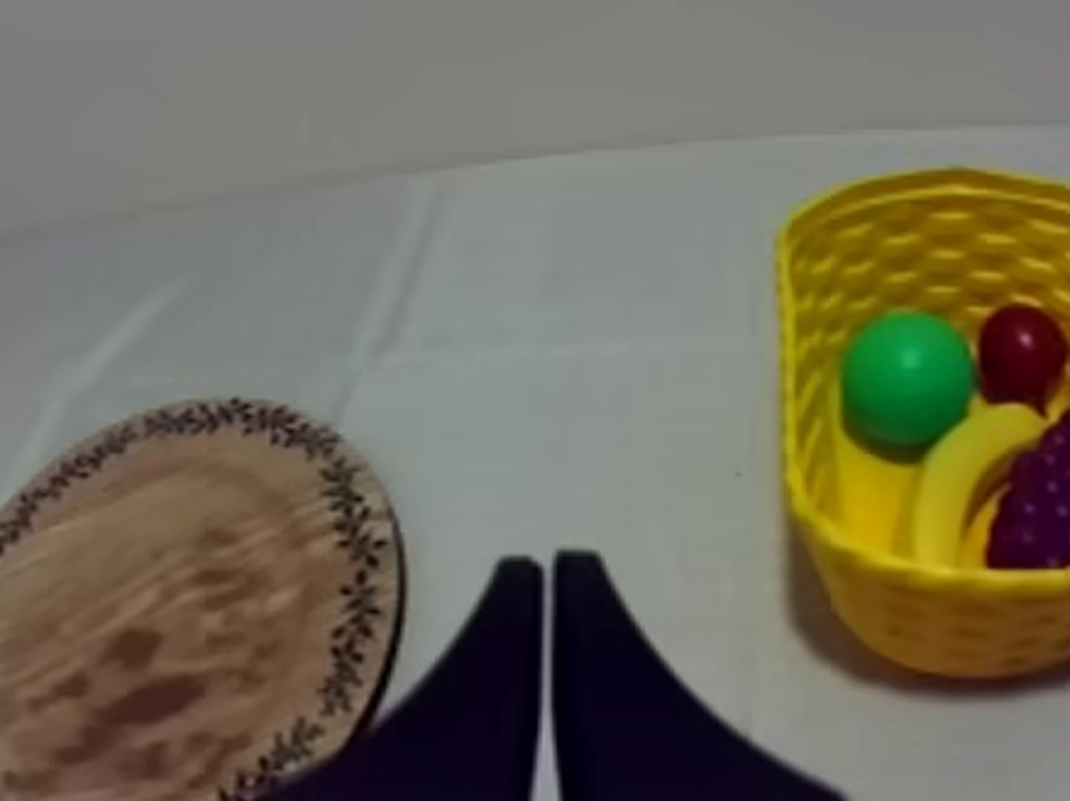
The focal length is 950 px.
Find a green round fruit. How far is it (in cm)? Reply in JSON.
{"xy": [907, 377], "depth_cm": 40.0}
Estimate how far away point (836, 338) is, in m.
0.455
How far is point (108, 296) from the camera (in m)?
0.663
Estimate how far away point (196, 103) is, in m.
0.666
